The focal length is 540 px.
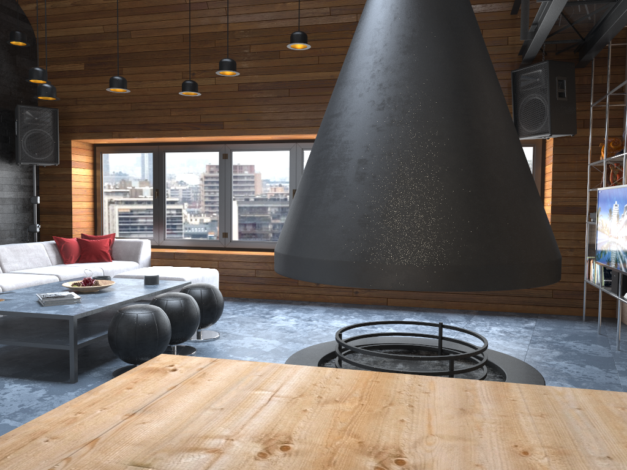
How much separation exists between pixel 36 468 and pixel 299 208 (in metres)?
1.44

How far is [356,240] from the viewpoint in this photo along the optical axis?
188 cm

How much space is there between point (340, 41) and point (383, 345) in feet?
14.5

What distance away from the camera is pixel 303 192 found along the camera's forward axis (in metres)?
2.17

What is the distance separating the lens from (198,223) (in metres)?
7.21

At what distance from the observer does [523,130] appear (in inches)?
211

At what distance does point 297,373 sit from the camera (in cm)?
131

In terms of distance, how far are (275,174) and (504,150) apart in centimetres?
509

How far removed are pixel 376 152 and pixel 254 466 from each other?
1322 mm

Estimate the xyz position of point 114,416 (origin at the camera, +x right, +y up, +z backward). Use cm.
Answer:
(-38, -35, -103)

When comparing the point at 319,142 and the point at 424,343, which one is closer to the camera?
the point at 319,142

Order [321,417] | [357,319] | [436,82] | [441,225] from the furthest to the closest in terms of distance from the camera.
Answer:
[357,319], [436,82], [441,225], [321,417]

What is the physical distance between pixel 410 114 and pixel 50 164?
6.06m

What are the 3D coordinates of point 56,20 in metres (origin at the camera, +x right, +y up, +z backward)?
(-3.27, 2.72, -6.91)

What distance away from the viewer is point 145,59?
6.77 m

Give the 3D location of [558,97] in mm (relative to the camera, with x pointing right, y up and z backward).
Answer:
(2301, 1279, -5094)

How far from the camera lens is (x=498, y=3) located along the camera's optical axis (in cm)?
573

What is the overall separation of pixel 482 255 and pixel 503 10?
4838 mm

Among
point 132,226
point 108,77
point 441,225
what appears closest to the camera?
point 441,225

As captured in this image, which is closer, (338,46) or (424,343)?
(424,343)

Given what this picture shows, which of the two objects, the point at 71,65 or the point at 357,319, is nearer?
the point at 357,319

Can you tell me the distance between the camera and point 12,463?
84 cm

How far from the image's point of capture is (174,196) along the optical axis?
7.27m
